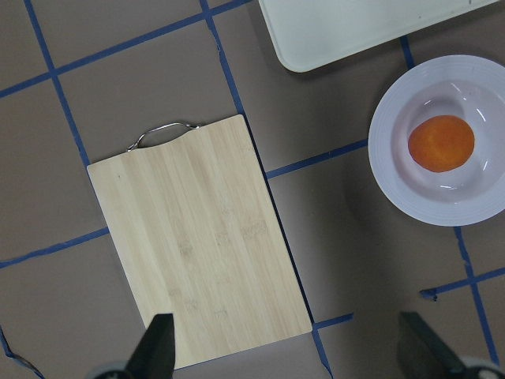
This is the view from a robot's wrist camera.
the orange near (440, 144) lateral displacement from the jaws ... Right 21.5 cm
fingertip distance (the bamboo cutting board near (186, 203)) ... 39.2 cm
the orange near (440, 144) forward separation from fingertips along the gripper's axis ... 30.5 cm
